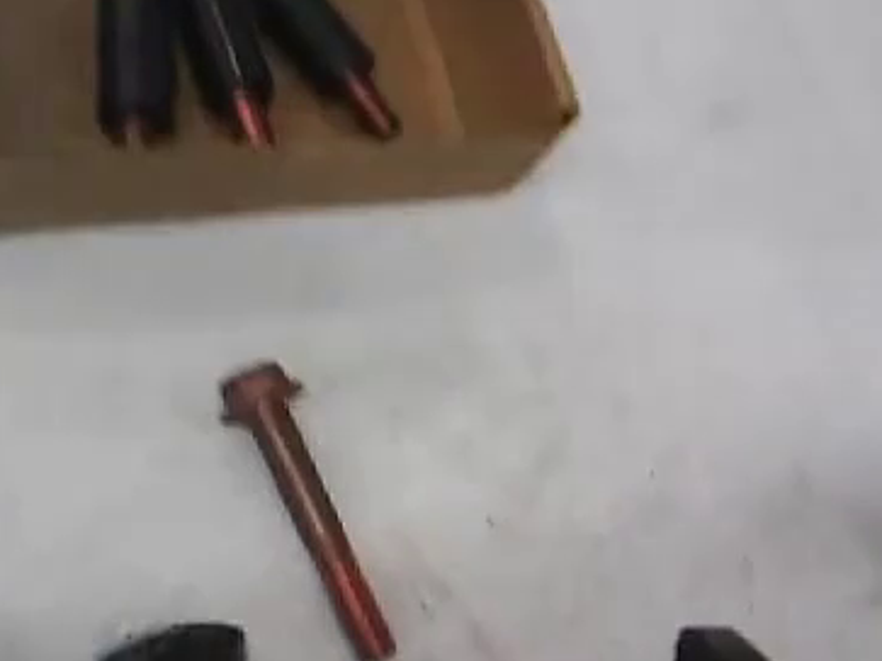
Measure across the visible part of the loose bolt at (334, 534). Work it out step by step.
Physical size ≈ 7.3 cm
Endpoints: (243, 370), (395, 642)
Size in pixels = √((395 - 243)² + (642 - 370)²) = 312 px
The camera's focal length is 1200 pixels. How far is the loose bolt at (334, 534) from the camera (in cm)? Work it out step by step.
Depth = focal length × physical size / size in pixels = 1200 × 7.3 / 312 = 28.1 cm
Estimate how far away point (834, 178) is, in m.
0.415
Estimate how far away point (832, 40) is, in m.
0.450
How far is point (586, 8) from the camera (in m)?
0.405
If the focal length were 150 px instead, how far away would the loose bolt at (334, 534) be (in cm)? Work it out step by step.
Depth = focal length × physical size / size in pixels = 150 × 7.3 / 312 = 3.5 cm
